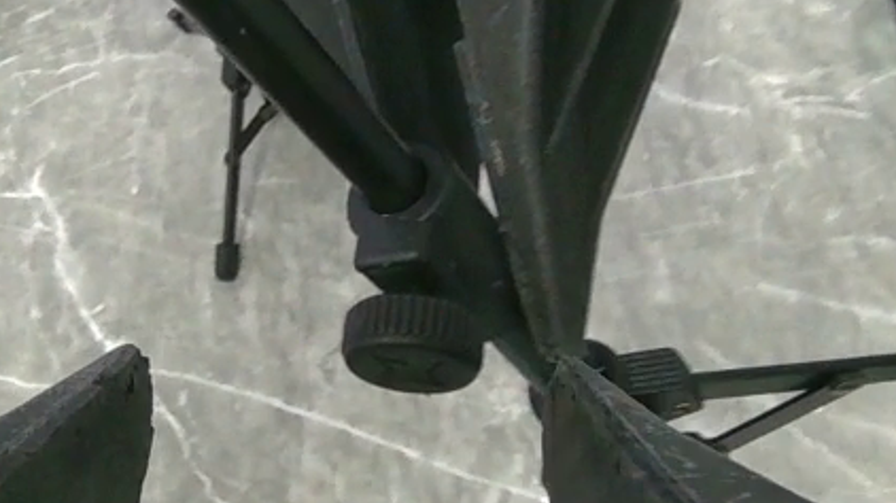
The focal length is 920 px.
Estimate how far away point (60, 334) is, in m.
0.543
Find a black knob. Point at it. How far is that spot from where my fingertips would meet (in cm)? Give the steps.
Where the fingertips would meet: pixel (348, 372), depth ≈ 14.9 cm
Black knob: pixel (410, 332), depth ≈ 14.4 cm
Forward = object depth - fingertip depth = 14.4 - 14.9 = -0.5 cm
Right of the fingertips ≈ 1.0 cm
Down from the fingertips ≈ -0.7 cm
Total distance = sqrt(forward^2 + right^2 + down^2) = sqrt((-0.5)^2 + 1.0^2 + (-0.7)^2) = 1.3 cm
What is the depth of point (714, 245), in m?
0.446
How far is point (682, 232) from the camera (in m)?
0.452
